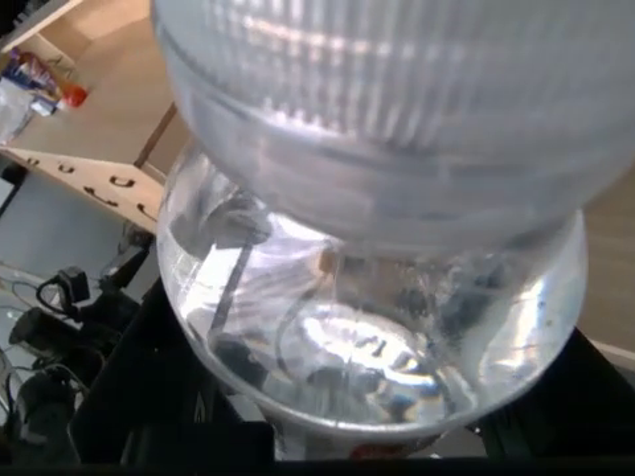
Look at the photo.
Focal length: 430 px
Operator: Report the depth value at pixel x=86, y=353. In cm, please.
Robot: 54.0 centimetres
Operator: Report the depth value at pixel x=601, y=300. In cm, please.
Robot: 52.6 centimetres
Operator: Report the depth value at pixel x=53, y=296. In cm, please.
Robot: 54.6 centimetres
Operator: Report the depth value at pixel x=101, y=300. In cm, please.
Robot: 57.1 centimetres
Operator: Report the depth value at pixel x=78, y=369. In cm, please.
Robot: 53.8 centimetres
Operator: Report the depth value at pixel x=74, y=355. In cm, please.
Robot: 53.7 centimetres
